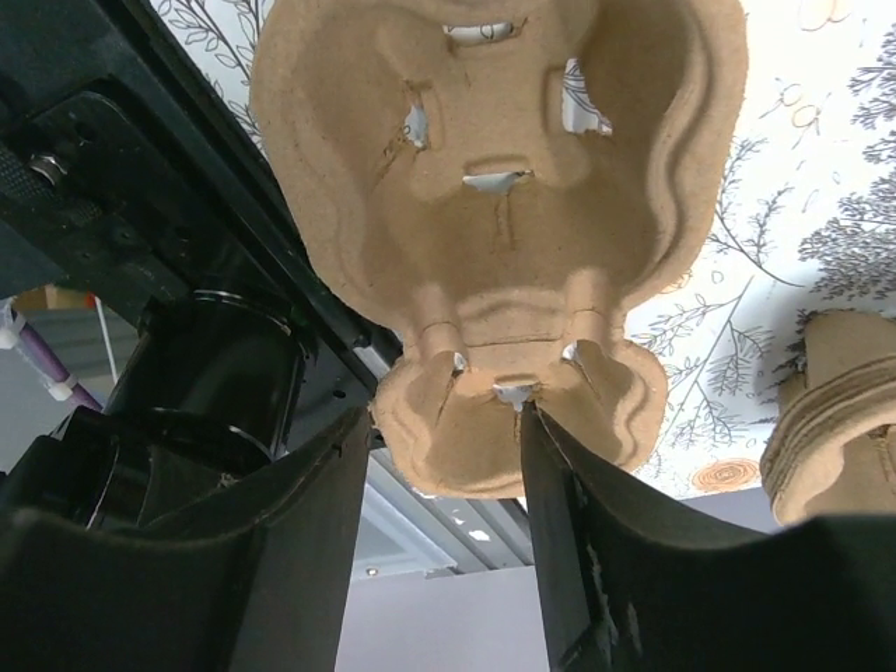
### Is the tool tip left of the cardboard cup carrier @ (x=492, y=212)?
yes

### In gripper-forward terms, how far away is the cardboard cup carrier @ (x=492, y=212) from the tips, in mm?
62

